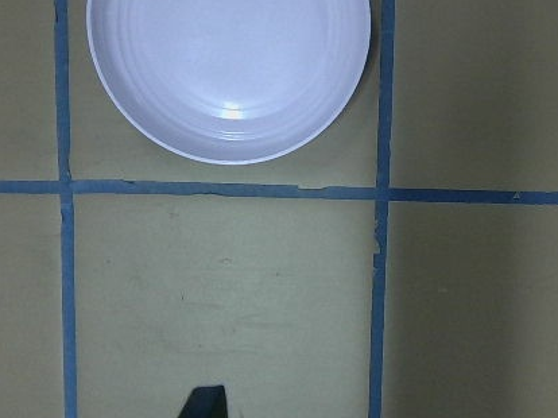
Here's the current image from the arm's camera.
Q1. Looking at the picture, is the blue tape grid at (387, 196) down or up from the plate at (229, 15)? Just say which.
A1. down

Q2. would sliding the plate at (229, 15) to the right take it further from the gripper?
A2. nope

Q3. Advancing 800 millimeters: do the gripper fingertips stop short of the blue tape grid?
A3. nope

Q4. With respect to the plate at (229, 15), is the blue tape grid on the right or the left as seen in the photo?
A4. right

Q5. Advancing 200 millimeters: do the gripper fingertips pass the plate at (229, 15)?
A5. nope

